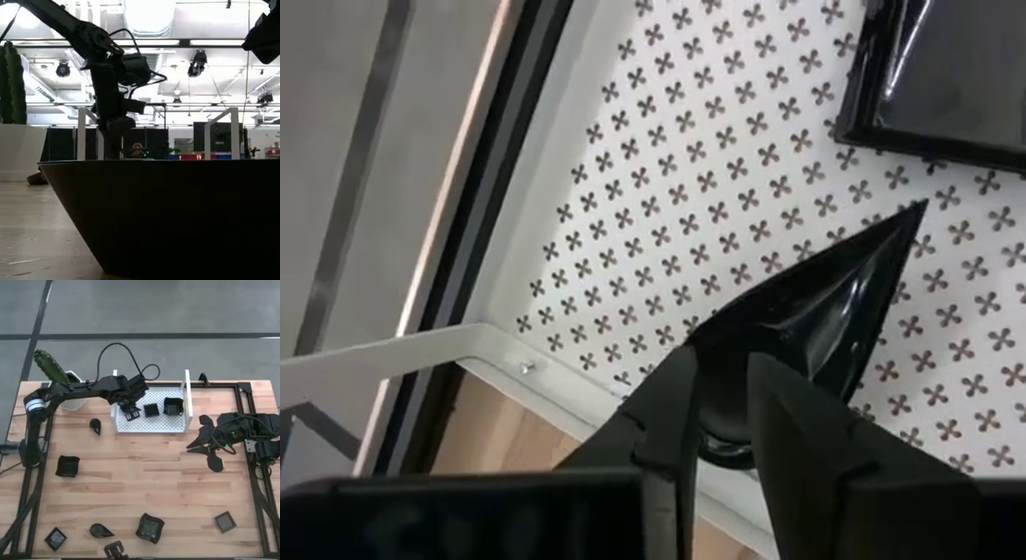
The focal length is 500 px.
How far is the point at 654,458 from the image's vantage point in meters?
0.062

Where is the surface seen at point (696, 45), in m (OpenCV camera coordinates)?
(0.015, -0.081, 0.173)

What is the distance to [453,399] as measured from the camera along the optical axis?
0.226 m

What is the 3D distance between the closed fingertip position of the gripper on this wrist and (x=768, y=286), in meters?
0.047

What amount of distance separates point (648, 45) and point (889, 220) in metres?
0.104

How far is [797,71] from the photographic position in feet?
0.528

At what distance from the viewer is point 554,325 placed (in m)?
0.202

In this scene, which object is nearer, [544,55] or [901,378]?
[901,378]

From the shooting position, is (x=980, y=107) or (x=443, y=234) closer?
(x=980, y=107)

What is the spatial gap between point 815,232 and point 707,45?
0.074 meters

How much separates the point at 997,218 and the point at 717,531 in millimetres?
142

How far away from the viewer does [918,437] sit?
15.4 centimetres

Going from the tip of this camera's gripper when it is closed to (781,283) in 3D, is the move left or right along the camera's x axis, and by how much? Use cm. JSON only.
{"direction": "right", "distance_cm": 2.2}

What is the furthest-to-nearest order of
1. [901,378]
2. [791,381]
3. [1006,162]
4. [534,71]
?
[534,71] → [901,378] → [1006,162] → [791,381]

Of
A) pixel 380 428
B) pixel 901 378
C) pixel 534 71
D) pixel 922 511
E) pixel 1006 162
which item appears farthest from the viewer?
pixel 380 428

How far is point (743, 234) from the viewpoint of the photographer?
17.1 cm

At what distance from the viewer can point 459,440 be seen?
227 mm

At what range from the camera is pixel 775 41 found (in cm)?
16.3

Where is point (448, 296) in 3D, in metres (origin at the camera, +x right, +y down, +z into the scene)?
(-0.081, 0.006, 0.204)

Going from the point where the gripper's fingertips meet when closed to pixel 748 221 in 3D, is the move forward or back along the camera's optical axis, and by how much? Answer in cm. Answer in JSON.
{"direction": "forward", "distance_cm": 6.2}

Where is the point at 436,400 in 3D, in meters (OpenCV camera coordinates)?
(-0.093, 0.052, 0.220)

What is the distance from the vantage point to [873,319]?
0.141m

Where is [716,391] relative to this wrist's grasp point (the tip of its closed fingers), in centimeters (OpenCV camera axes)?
(0.3, 1.4, 4.3)

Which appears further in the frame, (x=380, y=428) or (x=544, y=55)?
(x=380, y=428)

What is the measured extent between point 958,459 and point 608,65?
17.8 centimetres

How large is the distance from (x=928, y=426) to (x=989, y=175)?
7.9 cm

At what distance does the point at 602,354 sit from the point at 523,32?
0.403 feet
